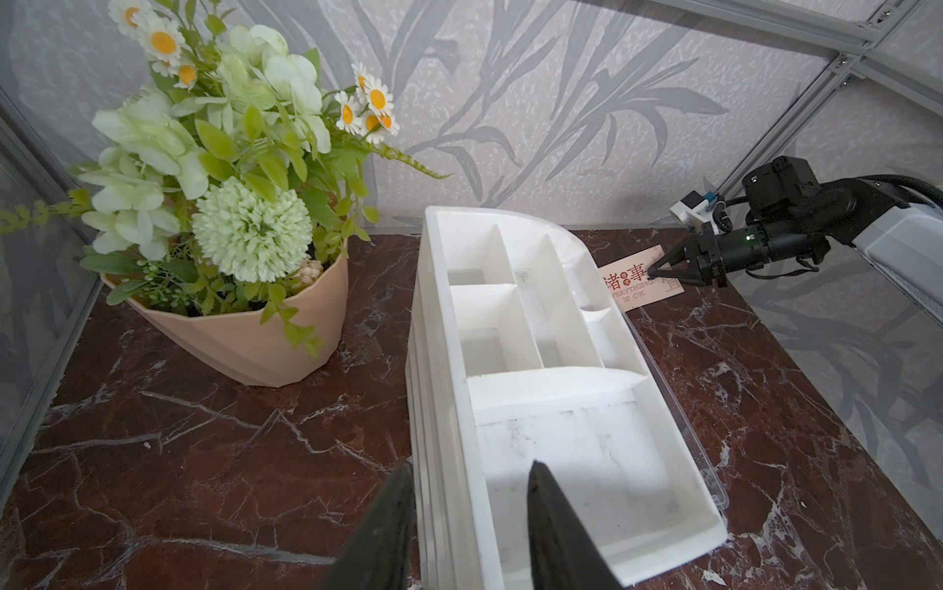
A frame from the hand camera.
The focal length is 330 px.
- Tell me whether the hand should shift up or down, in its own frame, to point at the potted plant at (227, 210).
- Up.
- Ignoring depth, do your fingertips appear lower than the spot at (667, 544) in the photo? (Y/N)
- N.
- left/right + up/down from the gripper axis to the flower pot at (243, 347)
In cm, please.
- 20.5cm left and 8.9cm down.
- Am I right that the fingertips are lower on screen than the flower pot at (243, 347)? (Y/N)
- Y.
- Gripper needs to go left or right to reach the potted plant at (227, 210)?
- Left.
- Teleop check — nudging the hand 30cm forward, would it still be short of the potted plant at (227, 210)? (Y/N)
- N.
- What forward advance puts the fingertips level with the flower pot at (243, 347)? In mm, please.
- 185mm.
